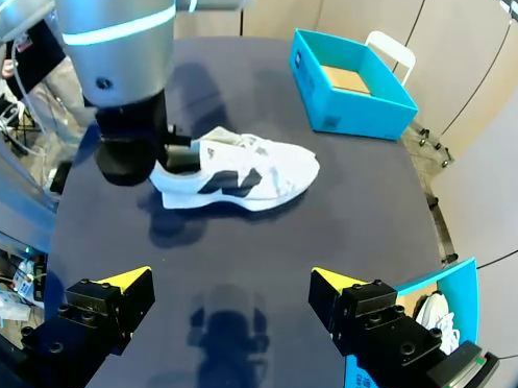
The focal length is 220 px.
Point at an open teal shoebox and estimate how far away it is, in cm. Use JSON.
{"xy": [343, 92], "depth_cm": 40.3}
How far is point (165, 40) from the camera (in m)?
0.14
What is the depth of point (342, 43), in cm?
58.6
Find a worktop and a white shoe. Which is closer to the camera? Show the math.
Worktop: at (228, 281), depth ~ 36.7 cm
White shoe: at (244, 175), depth ~ 32.7 cm
Comparison: 32.7 < 36.7
Closer to the camera: white shoe
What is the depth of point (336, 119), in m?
0.48
